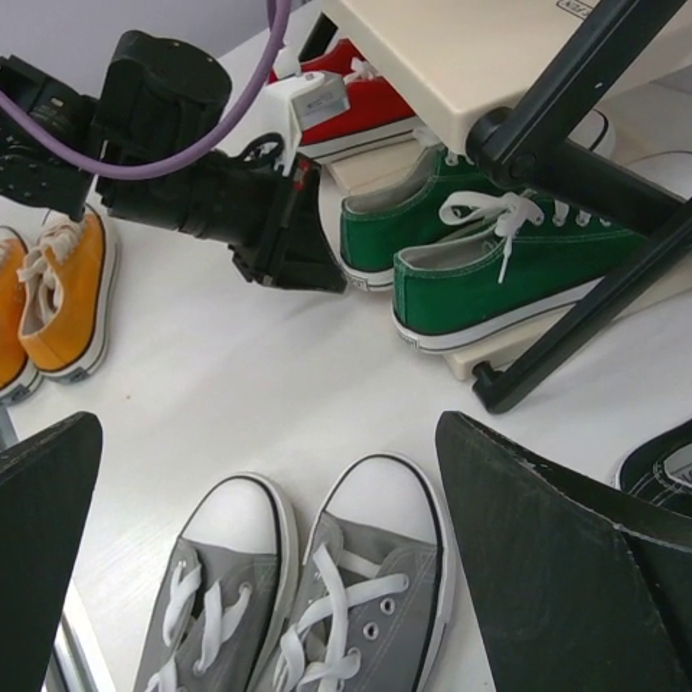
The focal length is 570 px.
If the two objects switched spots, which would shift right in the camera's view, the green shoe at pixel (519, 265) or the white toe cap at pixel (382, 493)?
The white toe cap
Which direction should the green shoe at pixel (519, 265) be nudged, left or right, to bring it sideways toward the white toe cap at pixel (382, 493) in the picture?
Left
